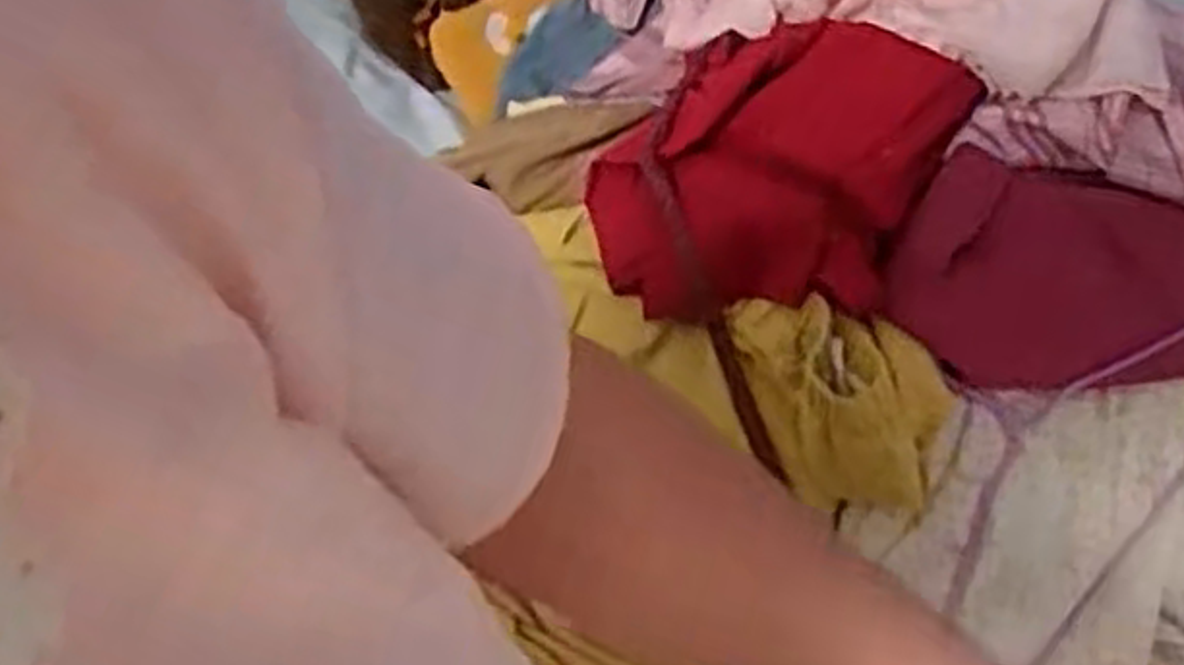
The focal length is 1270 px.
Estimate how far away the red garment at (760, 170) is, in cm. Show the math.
Opposite edges: (587, 170), (937, 170)
Physical size ~ 24.2 cm
Size in the image = 937 - 587 = 350 px
Depth = focal length * physical size / size in the image = 1270 * 24.2 / 350 = 87.8 cm
